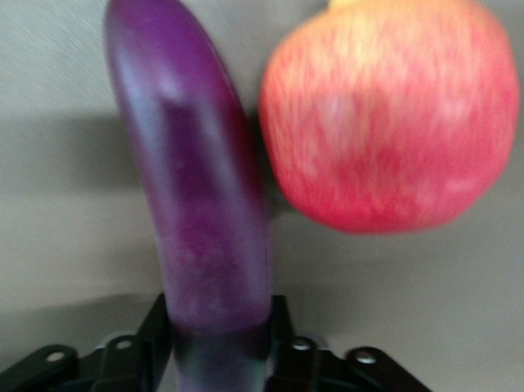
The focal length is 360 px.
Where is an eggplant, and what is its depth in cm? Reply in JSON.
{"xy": [186, 124], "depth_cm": 10.1}
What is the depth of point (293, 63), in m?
0.102
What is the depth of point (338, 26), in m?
0.095
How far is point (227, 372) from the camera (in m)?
0.124
